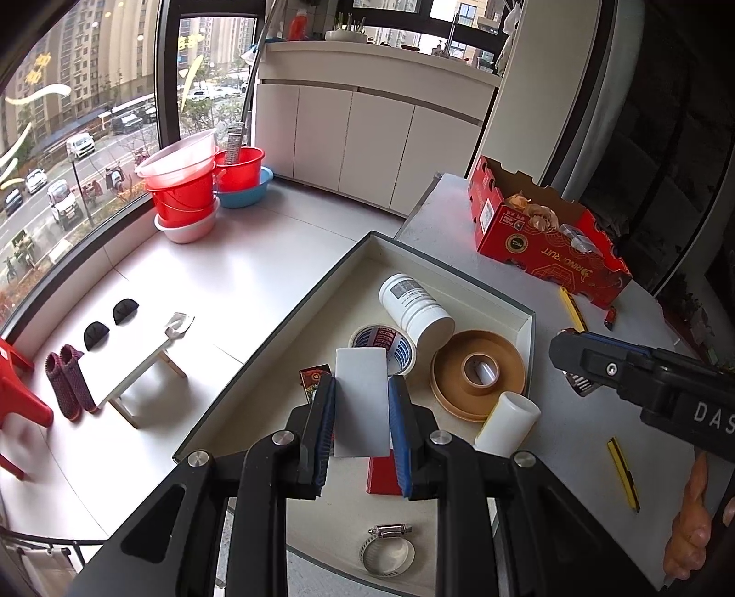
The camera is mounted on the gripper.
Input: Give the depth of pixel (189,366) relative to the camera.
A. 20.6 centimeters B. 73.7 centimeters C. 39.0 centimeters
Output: B. 73.7 centimeters
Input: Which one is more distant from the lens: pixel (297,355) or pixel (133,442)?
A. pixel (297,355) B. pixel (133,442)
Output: B. pixel (133,442)
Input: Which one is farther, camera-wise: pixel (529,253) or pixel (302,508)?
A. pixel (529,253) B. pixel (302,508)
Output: A. pixel (529,253)
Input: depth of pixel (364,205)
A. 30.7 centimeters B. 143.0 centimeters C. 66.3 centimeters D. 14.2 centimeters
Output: B. 143.0 centimeters
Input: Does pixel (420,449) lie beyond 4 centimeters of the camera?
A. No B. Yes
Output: B. Yes
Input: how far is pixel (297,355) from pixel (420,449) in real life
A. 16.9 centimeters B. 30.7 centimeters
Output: A. 16.9 centimeters
